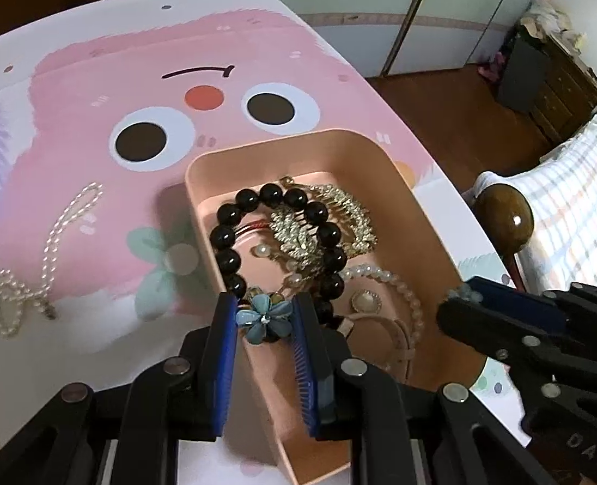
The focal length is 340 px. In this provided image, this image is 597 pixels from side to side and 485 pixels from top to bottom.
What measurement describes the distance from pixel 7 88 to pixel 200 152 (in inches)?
9.58

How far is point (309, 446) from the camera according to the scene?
16.3 cm

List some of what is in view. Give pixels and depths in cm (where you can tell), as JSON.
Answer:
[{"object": "wooden post", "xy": [506, 220], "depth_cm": 43.4}, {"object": "blue flower brooch", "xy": [263, 319], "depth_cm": 13.3}, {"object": "table", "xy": [174, 8], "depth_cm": 32.7}, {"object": "black bead bracelet", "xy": [231, 237]}, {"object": "pink tray", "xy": [372, 149], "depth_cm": 21.6}, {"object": "pearl necklace", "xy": [50, 250]}]

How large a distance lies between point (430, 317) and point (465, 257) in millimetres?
72

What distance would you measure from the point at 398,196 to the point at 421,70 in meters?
1.701

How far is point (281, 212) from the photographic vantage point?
21.1 centimetres

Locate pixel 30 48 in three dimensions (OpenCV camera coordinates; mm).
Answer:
(-313, -229, 252)

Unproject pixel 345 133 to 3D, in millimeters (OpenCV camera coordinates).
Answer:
(32, -72, 214)

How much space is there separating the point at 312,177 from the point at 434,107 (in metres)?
1.516

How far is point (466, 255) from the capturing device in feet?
0.814

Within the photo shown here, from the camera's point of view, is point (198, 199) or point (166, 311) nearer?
point (166, 311)

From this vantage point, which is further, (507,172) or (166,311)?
(507,172)

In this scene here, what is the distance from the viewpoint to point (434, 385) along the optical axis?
0.608 feet

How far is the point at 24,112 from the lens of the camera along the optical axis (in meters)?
0.215

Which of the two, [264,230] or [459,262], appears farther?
[459,262]

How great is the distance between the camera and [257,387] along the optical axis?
0.134 m

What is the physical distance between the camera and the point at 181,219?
210 mm

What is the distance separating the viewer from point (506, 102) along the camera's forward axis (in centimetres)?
165.9
